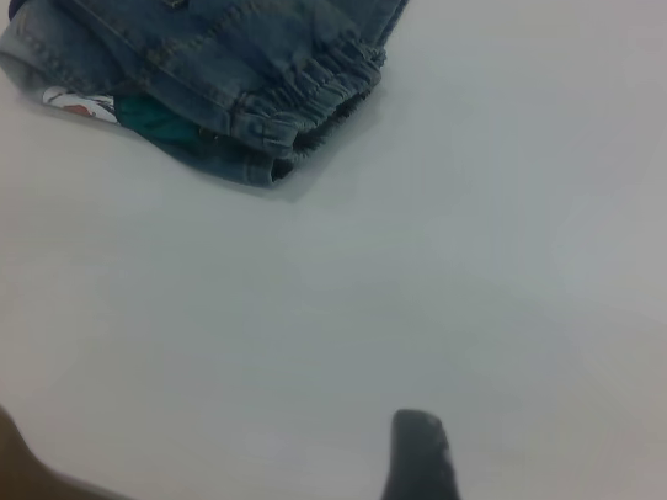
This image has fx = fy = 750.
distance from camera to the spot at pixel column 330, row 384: 0.44 meters
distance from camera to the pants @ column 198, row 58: 0.50 meters
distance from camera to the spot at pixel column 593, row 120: 0.56 meters
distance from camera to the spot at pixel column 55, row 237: 0.49 meters
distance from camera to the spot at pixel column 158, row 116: 0.52 meters
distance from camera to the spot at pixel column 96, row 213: 0.50 meters
